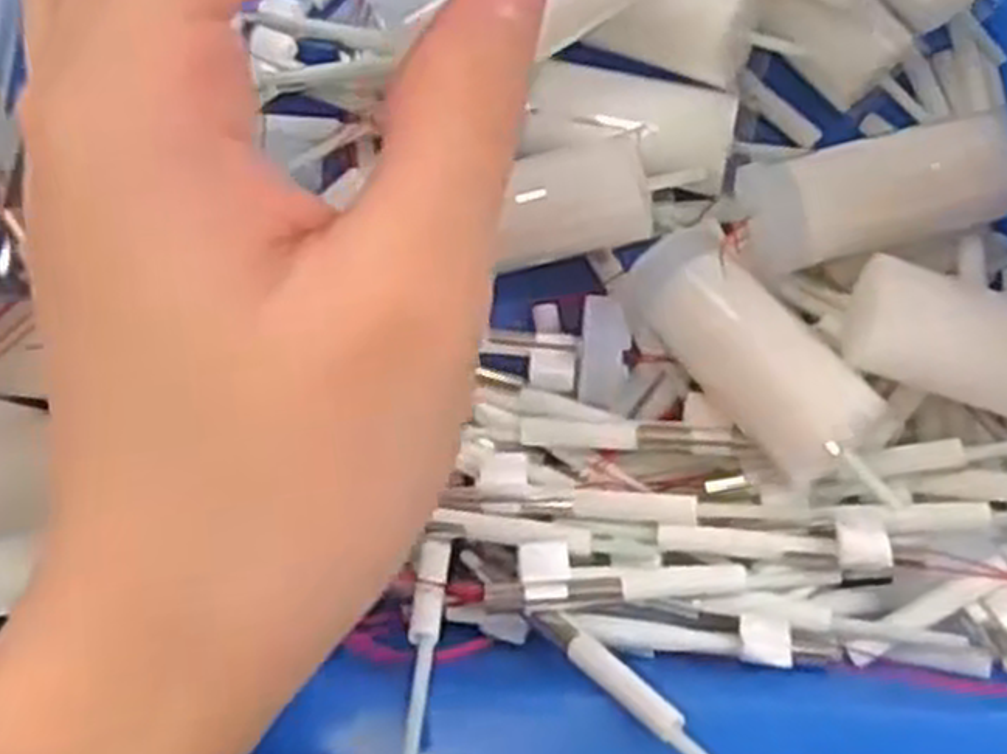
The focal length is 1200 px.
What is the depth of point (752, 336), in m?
0.206
